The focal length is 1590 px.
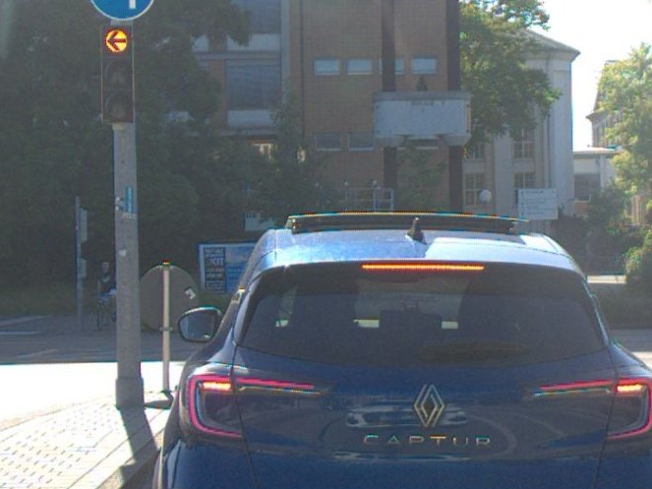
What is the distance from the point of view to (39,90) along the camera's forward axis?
53697 millimetres

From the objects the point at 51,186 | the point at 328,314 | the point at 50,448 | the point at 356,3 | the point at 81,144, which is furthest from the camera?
the point at 356,3

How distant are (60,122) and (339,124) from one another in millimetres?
28318

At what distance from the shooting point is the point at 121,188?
184ft

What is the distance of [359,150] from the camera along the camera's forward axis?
79565mm

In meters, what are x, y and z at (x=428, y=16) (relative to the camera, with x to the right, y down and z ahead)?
(5.13, -10.92, 79.59)

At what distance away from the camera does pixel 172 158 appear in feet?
209

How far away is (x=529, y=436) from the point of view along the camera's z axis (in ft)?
15.9

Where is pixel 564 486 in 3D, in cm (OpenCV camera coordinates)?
(73, 70, 482)

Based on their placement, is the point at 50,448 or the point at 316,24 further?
the point at 316,24

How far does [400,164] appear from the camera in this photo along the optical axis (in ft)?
221

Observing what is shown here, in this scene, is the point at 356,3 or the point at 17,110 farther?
the point at 356,3

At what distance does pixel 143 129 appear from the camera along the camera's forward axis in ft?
173

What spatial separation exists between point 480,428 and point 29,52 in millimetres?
47927

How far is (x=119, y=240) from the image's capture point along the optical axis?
53.4 m

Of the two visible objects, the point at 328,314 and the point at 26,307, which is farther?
the point at 26,307

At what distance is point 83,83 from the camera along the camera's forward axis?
64.9 meters

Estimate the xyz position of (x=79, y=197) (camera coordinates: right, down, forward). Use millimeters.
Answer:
(-8147, -1477, 52942)

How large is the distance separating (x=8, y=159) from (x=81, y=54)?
13.2 ft

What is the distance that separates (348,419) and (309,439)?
0.14 metres

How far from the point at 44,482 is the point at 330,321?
4886mm

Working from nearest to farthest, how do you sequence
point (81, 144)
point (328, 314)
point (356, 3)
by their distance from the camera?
point (328, 314)
point (81, 144)
point (356, 3)

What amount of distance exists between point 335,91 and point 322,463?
247 feet
